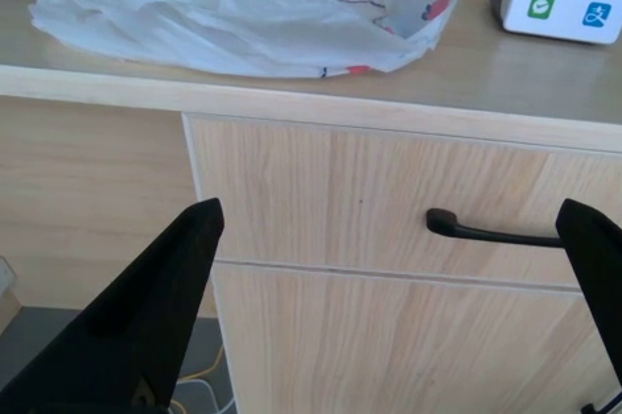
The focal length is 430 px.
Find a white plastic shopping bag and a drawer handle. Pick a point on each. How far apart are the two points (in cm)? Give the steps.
White plastic shopping bag: pixel (307, 30), depth ≈ 22.9 cm
Drawer handle: pixel (443, 220), depth ≈ 31.0 cm
Difference in the image plane ≈ 13.5 cm
Depth difference = 31.0 − 22.9 = 8.1 cm
Straight-line distance = √(difference in the image plane² + depth difference²) = √(13.5² + 8.1²) = 15.7 cm
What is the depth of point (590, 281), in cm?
11.0
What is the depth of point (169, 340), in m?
0.091
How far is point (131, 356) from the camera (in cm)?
7.3
